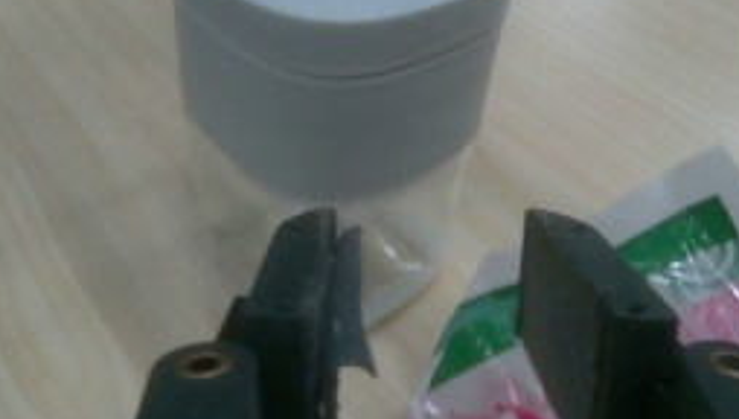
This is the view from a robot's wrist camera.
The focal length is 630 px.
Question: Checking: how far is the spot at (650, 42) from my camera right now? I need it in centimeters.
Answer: around 37.1 cm

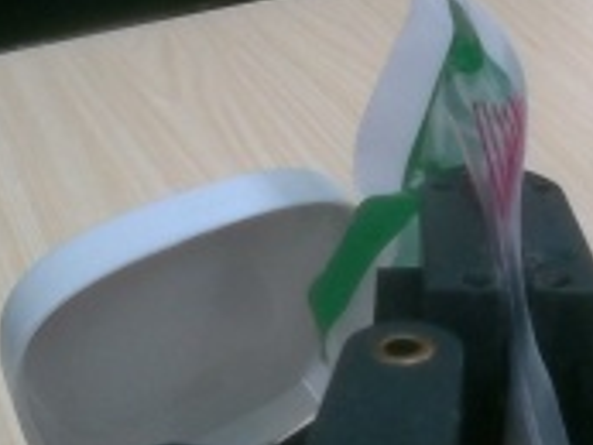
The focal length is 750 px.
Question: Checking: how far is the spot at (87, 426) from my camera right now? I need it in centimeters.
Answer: around 15.7 cm

